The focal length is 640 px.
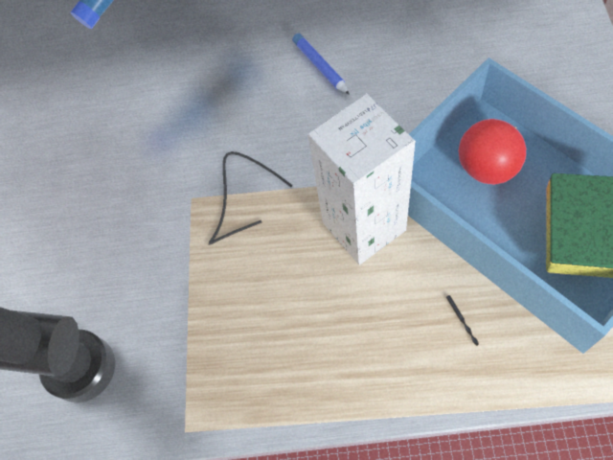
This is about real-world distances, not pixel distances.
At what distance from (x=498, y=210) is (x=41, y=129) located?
633mm

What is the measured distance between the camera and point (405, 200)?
0.703 m

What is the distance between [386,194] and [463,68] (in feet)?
1.043

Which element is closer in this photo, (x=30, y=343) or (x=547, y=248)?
(x=30, y=343)

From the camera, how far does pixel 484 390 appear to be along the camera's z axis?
69.3 centimetres

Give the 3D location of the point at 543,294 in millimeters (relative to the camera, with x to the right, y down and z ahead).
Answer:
(249, 68, 668)

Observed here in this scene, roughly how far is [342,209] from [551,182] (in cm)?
24.9

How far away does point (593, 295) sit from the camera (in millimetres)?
722

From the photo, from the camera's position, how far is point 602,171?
2.521ft

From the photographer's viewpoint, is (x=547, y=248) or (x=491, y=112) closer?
(x=547, y=248)

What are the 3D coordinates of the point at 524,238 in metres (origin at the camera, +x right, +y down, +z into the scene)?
(0.260, 0.010, 0.759)

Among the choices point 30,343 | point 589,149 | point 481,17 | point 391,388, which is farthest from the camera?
point 481,17

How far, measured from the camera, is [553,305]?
0.669 m

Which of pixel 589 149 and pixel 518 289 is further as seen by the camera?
pixel 589 149

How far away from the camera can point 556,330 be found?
2.315ft

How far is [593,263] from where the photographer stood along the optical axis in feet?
2.221

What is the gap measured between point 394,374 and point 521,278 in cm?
17.4

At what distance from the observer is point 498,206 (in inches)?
30.70

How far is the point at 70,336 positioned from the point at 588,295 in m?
0.565

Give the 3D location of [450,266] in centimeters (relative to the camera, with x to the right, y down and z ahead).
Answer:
(17.1, 4.4, 75.6)

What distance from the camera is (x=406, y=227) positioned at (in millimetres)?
783

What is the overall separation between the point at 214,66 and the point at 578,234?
0.541 m

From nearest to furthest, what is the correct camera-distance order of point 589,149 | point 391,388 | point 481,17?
point 391,388 < point 589,149 < point 481,17
